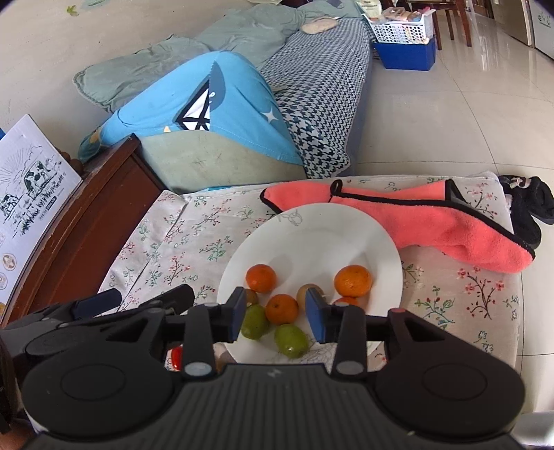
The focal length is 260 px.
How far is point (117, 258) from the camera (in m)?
0.42
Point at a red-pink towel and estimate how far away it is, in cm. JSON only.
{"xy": [443, 221], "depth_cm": 20.3}
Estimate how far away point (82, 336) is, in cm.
9.6
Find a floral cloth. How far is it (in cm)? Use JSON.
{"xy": [187, 235], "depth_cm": 43.3}
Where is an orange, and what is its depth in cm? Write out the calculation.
Location: (281, 308)
Edges: (264, 311), (298, 307)
Apparent size = sqrt((298 - 264)^2 + (311 - 307)^2) = 34 px
Actual size: about 3.3 cm
Depth = focal length * actual size / apparent size = 260 * 3.3 / 34 = 25.2 cm
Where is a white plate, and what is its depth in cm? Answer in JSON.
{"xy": [311, 232], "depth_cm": 29.5}
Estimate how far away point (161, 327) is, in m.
0.08
